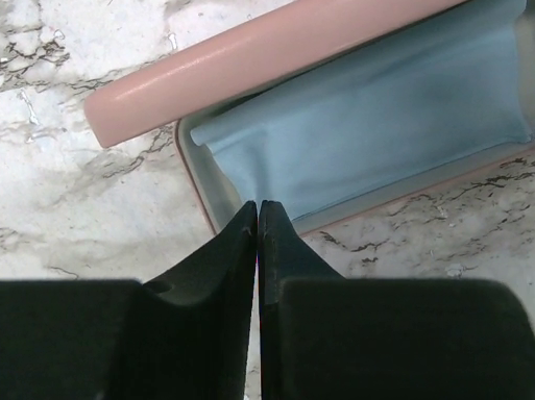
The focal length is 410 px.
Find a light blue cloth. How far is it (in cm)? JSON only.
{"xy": [382, 103], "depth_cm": 17.3}
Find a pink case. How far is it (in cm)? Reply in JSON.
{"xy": [339, 19], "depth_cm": 9.4}
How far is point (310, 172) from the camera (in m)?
0.179
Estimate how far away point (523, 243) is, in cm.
17.9
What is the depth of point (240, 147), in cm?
17.6
